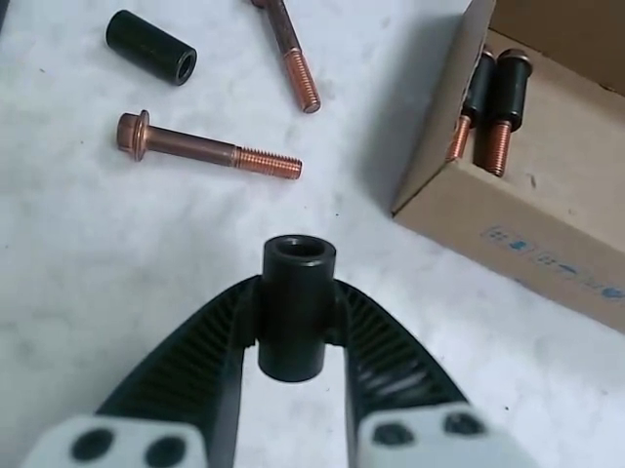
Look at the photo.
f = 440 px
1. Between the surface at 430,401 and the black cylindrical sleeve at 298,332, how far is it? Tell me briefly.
approx 46 millimetres
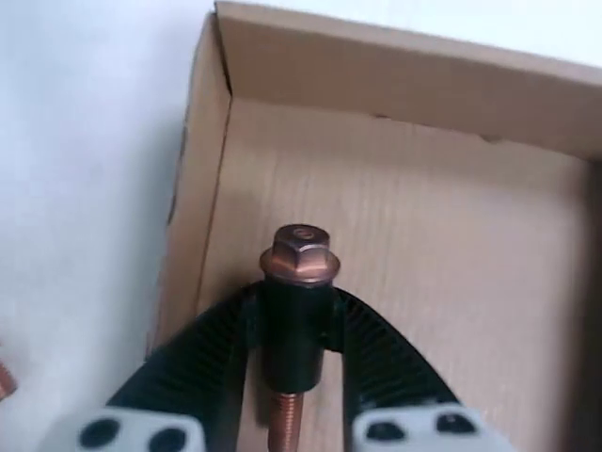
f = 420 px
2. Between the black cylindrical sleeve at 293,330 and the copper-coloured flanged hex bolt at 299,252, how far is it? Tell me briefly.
approx 22 millimetres
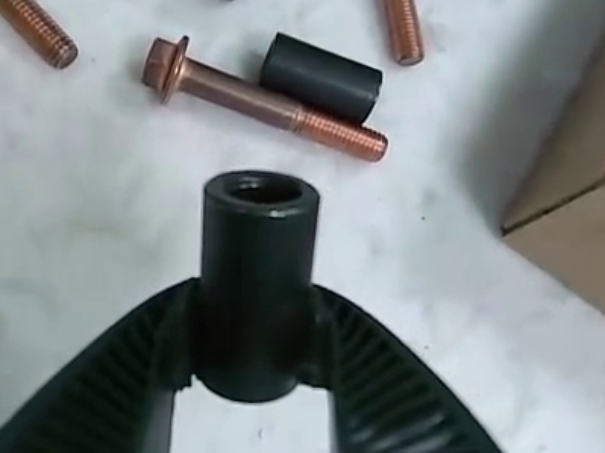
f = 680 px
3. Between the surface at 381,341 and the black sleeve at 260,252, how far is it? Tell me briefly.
approx 26 millimetres
